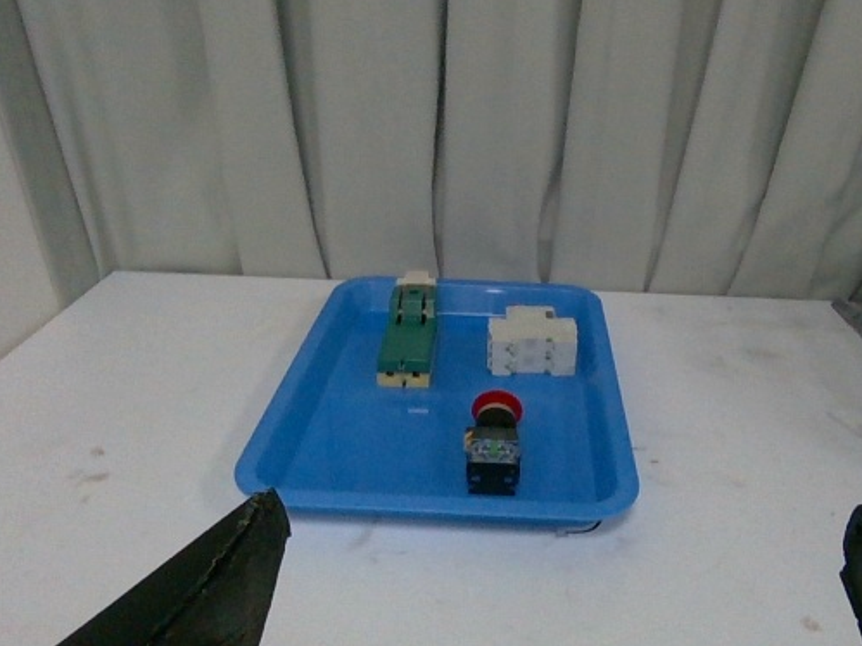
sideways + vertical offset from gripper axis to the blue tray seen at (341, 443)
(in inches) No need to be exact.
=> 5 in to the left, 10 in down
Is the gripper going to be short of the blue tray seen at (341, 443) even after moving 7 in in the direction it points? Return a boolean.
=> True
